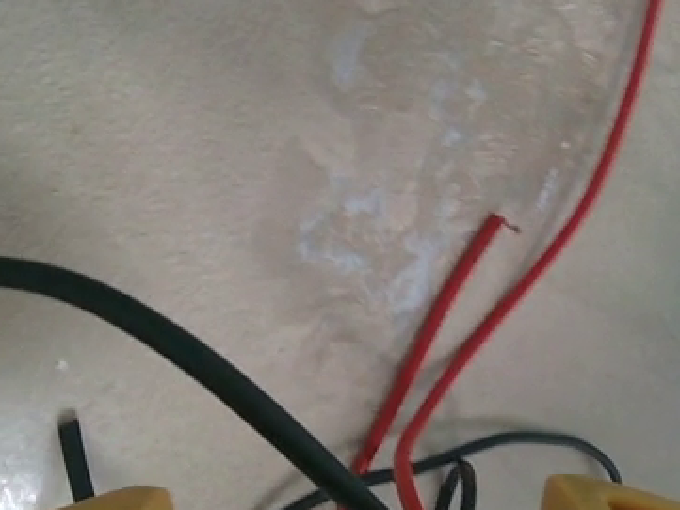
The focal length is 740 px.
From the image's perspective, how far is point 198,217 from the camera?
0.119 m

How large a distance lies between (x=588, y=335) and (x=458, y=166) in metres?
0.084

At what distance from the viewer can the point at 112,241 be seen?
0.112 meters

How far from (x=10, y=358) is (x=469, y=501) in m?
0.120

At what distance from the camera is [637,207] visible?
0.202m

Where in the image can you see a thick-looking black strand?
(185,345)

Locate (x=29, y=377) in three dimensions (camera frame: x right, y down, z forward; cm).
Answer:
(-4.7, 1.8, 11.1)

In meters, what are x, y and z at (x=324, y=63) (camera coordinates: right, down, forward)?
(-0.003, -0.033, 0.124)

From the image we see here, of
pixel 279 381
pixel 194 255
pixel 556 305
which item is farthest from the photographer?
pixel 556 305

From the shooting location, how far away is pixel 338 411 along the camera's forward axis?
0.510 feet

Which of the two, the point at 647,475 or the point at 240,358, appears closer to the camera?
the point at 240,358

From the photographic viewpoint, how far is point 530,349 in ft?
0.633

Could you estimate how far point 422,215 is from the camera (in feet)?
0.496

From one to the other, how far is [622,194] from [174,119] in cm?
13.1

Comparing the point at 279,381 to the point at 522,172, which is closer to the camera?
the point at 279,381

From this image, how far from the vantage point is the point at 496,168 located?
160mm

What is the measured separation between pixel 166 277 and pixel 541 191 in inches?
3.73

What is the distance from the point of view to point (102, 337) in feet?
0.380
